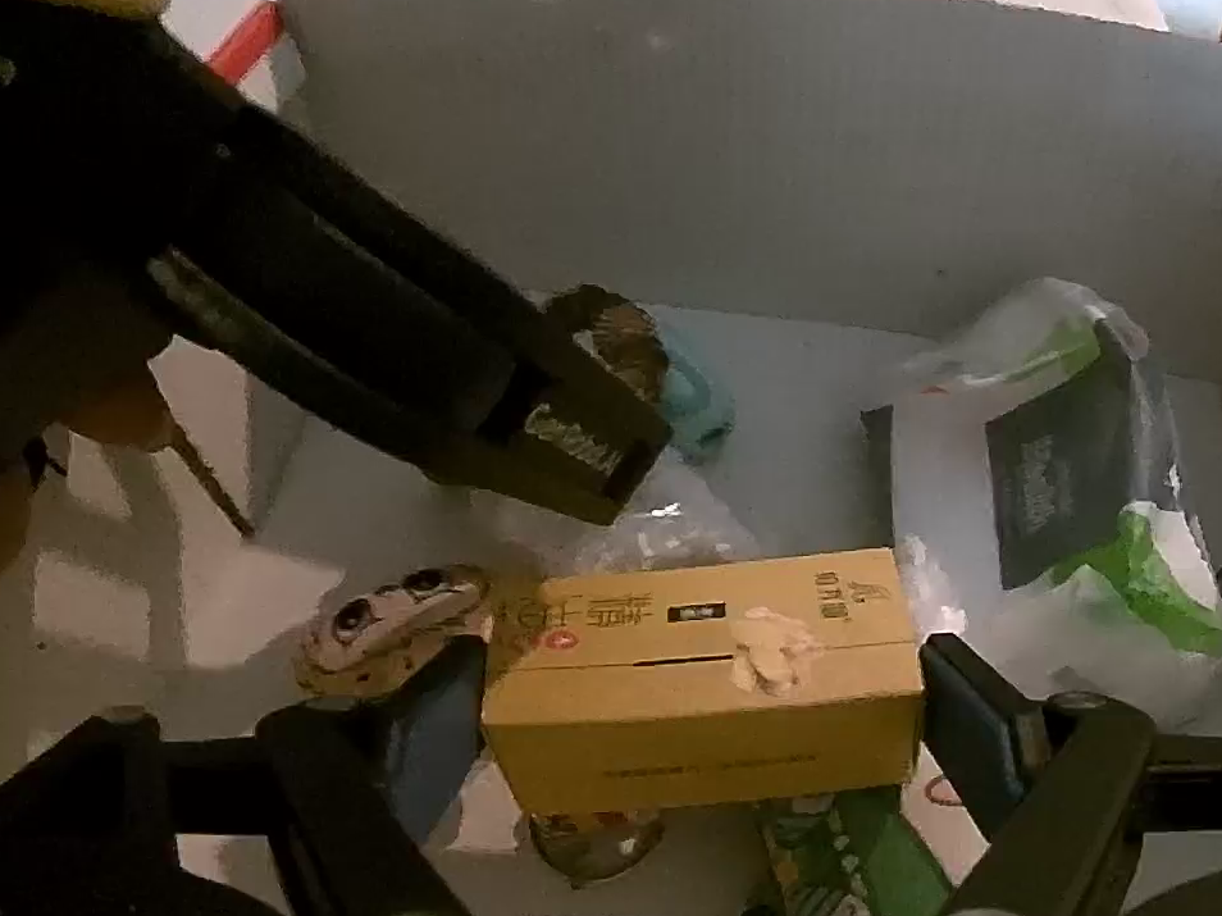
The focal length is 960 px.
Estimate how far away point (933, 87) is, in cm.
20.6
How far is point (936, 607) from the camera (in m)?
0.189
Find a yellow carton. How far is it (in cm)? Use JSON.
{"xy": [705, 674], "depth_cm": 12.2}
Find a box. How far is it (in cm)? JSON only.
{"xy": [782, 149], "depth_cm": 22.9}
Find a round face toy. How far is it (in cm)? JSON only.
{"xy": [391, 616], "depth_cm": 19.6}
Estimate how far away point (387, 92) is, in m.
0.233
